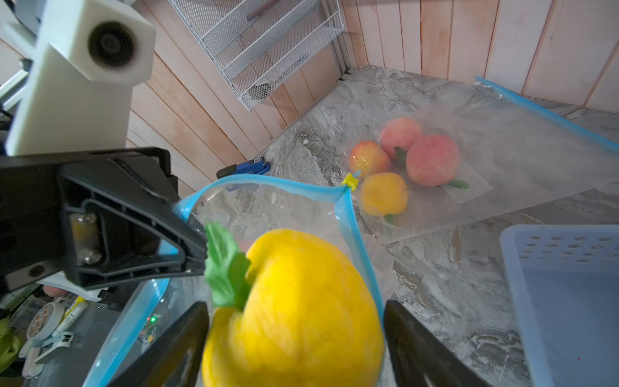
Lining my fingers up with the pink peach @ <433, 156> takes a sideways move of 20.8 cm to the right.
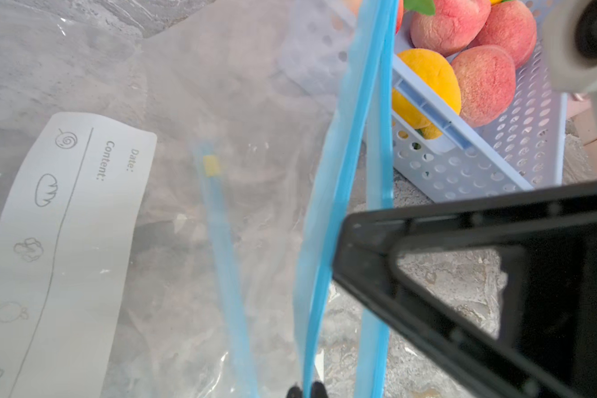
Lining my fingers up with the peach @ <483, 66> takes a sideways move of 16.3 cm to the right.
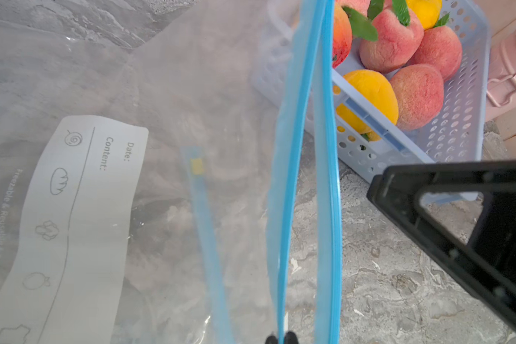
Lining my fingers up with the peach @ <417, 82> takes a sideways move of 15.6 cm to the right.
